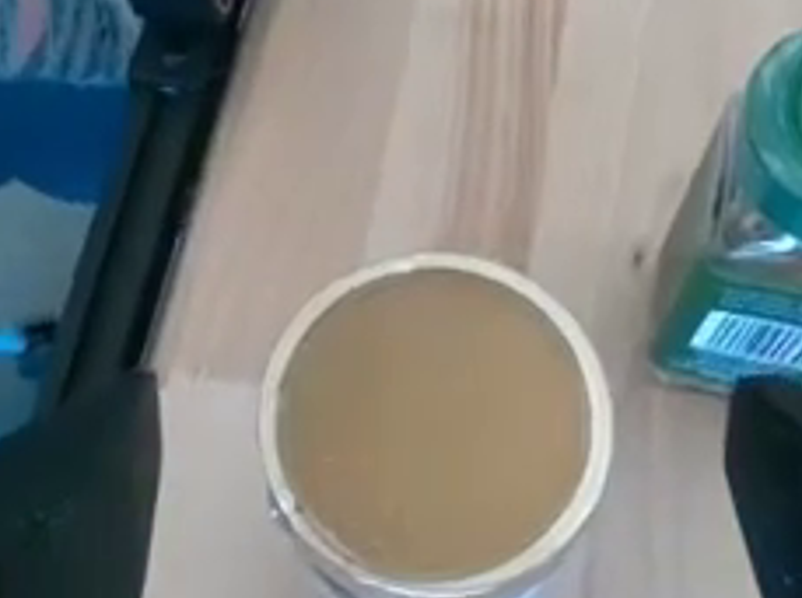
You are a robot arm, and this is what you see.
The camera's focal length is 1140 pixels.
**Question:** For a two-finger grasp, how wide is the tan-lidded jar @ [436, 393]?
A: 34 mm
B: 57 mm
**Answer:** B

**Question:** What's the distance to the tan-lidded jar @ [436, 393] from the camera position?
A: 190 mm
B: 96 mm
**Answer:** A

